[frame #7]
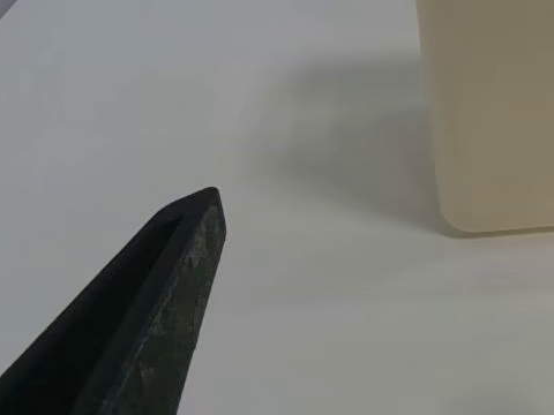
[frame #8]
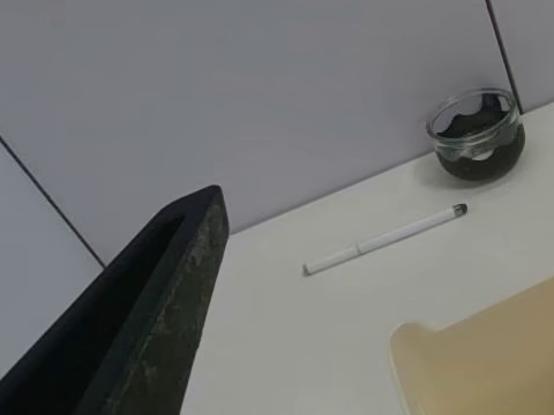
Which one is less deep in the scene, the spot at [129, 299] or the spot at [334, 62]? The spot at [129, 299] is the nearer one.
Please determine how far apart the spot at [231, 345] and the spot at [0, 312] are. 161 mm or so.
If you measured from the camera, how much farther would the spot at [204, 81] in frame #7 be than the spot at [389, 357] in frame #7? 156 mm.
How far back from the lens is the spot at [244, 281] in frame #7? 271 mm from the camera.
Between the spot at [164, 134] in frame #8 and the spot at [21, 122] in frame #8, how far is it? Best guess: 107 mm.
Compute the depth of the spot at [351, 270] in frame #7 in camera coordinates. I'd say 263 mm.
